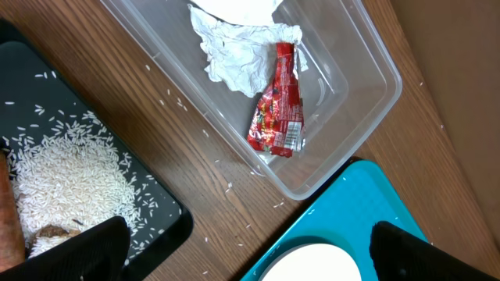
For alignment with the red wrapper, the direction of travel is right.
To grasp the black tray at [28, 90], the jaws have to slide left.
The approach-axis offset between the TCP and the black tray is 6.7 inches.
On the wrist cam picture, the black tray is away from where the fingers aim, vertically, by 0.4 inches up.
